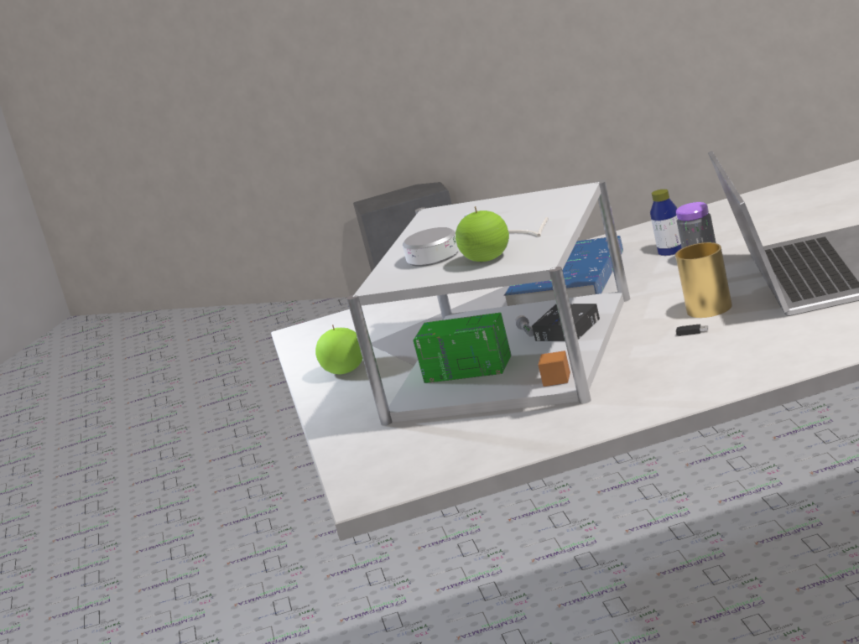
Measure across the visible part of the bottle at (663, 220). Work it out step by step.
Actual size ~ 11.9 cm
Edges: (660, 190), (668, 255)
Size in the image = sqrt((668 - 660)**2 + (255 - 190)**2) = 65 px
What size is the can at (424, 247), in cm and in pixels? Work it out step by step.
Actual size ~ 8.0 cm
Edges: (404, 253), (454, 240)
Size in the image = sqrt((454 - 404)**2 + (253 - 240)**2) = 52 px
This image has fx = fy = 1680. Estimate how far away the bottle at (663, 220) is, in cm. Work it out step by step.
Depth = focal length * actual size / size in the image = 1680 * 11.9 / 65 = 307.6 cm
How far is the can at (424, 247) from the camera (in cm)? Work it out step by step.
Depth = focal length * actual size / size in the image = 1680 * 8.0 / 52 = 258.5 cm
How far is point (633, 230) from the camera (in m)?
3.195
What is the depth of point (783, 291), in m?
2.691
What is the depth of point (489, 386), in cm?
260.4
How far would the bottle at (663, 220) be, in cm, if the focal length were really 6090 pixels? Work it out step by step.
Depth = focal length * actual size / size in the image = 6090 * 11.9 / 65 = 1114.9 cm
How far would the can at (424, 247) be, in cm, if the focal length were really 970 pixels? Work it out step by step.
Depth = focal length * actual size / size in the image = 970 * 8.0 / 52 = 149.2 cm
